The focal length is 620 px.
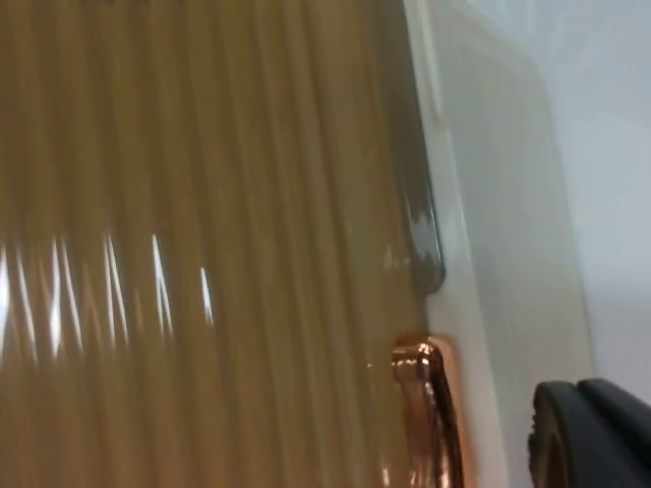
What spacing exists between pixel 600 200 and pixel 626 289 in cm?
3.8

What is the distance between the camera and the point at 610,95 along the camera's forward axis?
0.258 metres

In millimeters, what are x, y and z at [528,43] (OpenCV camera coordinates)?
(88, -94, 279)

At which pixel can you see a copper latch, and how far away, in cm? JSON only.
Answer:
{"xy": [422, 402], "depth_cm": 20.0}

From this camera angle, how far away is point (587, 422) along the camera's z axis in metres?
0.098

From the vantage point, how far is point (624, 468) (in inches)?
3.30

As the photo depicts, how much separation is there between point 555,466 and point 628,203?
182mm

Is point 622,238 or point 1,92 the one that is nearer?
point 1,92

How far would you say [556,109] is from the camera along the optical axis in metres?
0.271

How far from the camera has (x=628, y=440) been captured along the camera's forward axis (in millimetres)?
92

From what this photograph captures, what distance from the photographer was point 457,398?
20.0cm

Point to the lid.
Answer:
(203,244)

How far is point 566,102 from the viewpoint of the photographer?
0.882 ft

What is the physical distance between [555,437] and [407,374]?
99 mm

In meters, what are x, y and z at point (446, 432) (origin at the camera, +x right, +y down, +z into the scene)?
(0.036, 0.056, 0.196)

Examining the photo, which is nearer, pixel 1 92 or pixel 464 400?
pixel 1 92

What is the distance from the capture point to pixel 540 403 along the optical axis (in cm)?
11.5

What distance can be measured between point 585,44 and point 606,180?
0.058m
